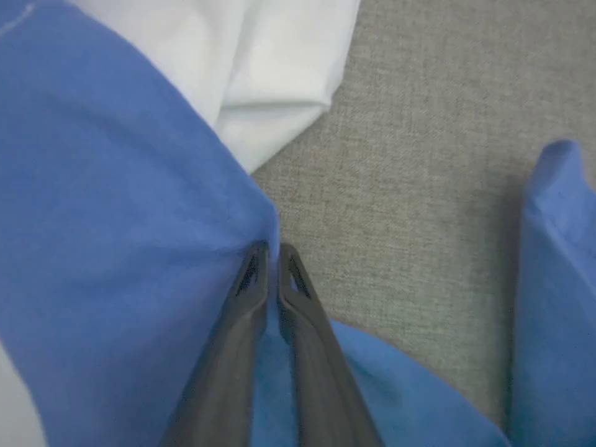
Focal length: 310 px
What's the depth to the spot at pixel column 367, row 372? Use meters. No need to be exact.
I'd estimate 0.10 meters.
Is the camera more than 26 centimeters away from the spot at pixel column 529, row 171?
no
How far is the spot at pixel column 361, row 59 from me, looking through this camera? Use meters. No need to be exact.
Looks like 0.10 meters.
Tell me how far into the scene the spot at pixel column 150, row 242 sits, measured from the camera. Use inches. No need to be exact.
Its depth is about 4 inches.
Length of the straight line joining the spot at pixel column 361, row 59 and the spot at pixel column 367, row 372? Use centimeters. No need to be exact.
Just about 10 centimeters.
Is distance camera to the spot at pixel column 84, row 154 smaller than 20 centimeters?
yes
